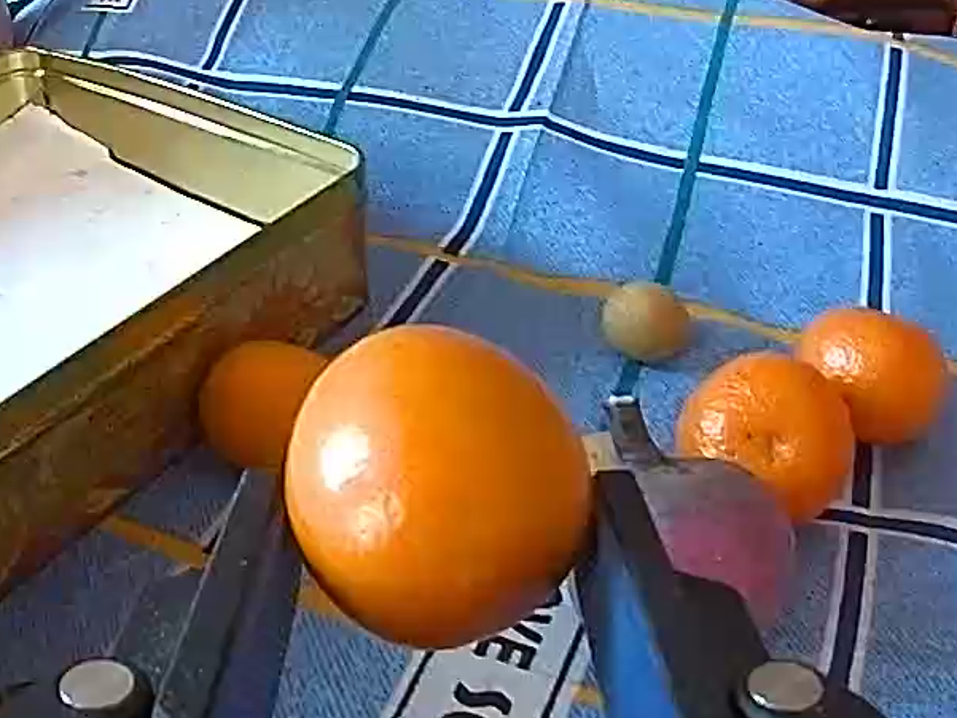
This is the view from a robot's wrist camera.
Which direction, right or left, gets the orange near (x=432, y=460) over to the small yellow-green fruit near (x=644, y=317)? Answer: right
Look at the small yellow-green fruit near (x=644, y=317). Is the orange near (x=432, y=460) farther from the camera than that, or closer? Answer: closer
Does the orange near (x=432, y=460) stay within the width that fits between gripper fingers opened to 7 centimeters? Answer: yes
